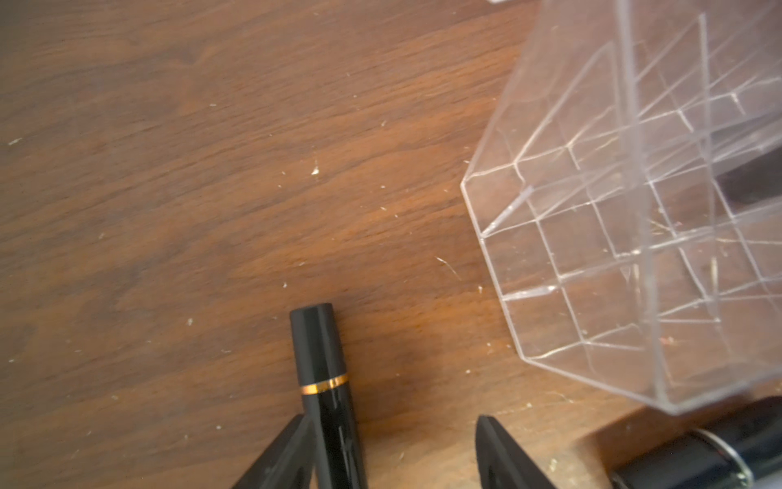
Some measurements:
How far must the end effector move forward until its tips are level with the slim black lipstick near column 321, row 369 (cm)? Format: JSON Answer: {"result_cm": 2.0}
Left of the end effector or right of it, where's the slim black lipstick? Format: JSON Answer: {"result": "left"}
